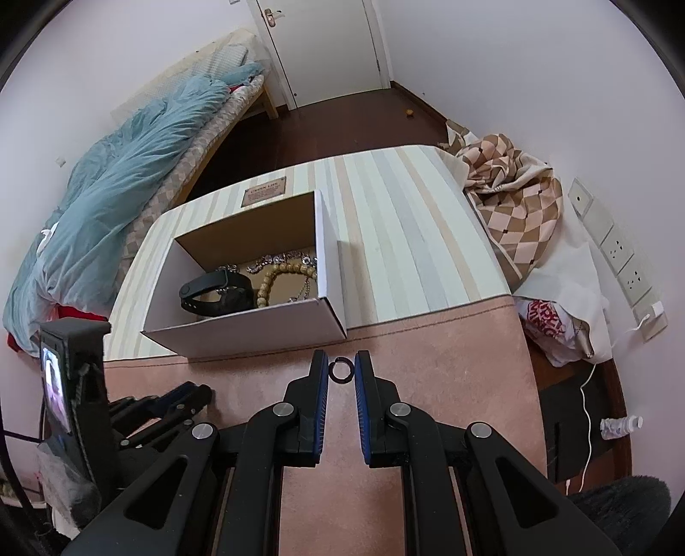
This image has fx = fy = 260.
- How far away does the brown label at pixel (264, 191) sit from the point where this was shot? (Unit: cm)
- 38.0 cm
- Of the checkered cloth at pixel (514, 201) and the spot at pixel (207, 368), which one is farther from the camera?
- the checkered cloth at pixel (514, 201)
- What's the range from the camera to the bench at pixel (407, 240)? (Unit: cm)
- 26.5 cm
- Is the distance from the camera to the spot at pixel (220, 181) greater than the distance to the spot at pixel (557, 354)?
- yes
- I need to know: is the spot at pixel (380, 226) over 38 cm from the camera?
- no
